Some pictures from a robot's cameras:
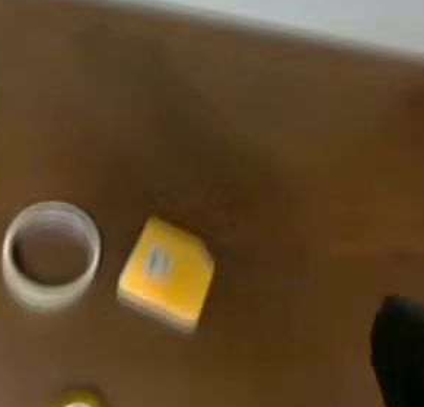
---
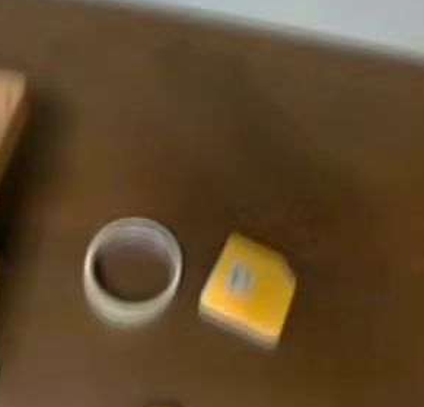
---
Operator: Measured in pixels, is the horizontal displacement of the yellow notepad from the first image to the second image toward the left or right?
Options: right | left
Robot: right
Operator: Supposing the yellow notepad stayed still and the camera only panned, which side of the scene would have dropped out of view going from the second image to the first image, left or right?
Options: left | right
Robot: left
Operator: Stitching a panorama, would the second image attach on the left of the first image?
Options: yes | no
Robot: yes
